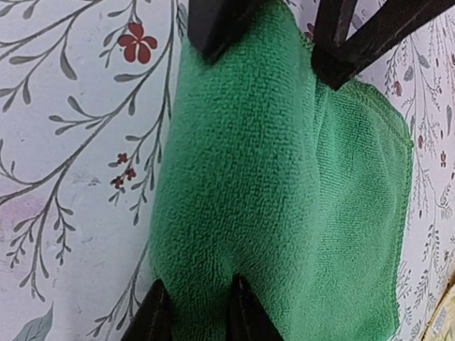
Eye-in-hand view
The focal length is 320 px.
[request] How far does the green towel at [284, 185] lie from the point of view of this shot in inches? Round it.
[reply] 4
[request] Left or right: which way must the jaws travel to line up with the green towel?
[reply] right
